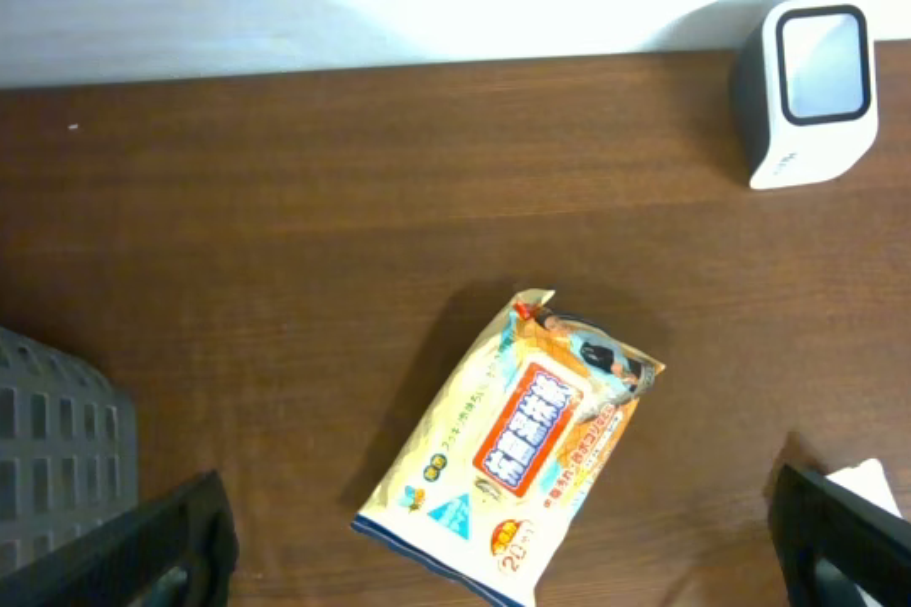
| approach-axis distance from the jaw tips to the grey slotted basket @ (51, 483) | 6.0 in |
| the grey slotted basket @ (51, 483) lateral side relative to the gripper | left |
